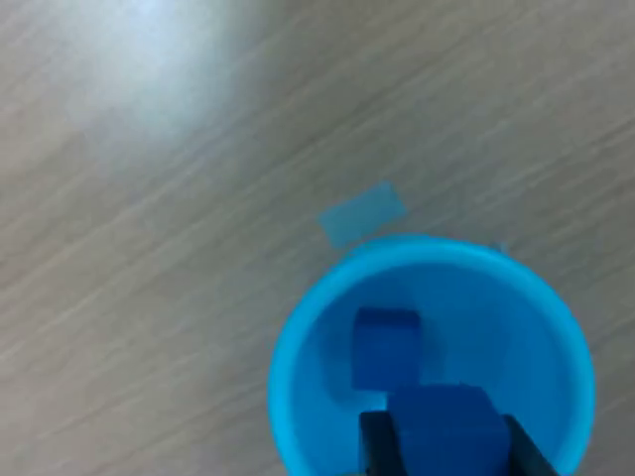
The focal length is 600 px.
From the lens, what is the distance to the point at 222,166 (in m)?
0.25

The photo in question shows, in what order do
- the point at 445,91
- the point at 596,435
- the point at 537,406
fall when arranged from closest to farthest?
1. the point at 537,406
2. the point at 445,91
3. the point at 596,435

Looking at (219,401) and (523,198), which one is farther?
(219,401)

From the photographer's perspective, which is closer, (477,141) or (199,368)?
(477,141)

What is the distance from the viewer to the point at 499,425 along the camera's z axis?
0.14 metres

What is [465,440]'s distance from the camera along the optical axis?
0.14 meters

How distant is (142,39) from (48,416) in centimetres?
17.0

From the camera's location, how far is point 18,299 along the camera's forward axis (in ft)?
0.87

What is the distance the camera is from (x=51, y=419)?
274 mm

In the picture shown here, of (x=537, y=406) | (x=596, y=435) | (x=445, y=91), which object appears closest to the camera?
(x=537, y=406)

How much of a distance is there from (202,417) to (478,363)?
0.401 feet

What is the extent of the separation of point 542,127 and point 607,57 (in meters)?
0.04

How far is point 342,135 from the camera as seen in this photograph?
247mm

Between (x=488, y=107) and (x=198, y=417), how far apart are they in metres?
0.18

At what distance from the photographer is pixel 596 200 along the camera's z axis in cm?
24.7

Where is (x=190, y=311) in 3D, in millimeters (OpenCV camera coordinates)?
(-55, 31, 263)

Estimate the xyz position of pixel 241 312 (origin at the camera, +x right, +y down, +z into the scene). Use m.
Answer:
(-0.032, 0.032, 0.262)

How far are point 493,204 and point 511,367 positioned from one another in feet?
0.21

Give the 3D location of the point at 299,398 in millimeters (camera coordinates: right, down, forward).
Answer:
(-6, 54, 207)

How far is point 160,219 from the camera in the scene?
25.6 cm

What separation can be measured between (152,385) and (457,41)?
0.19m

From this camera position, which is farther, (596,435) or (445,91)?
(596,435)

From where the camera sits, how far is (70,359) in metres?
0.27
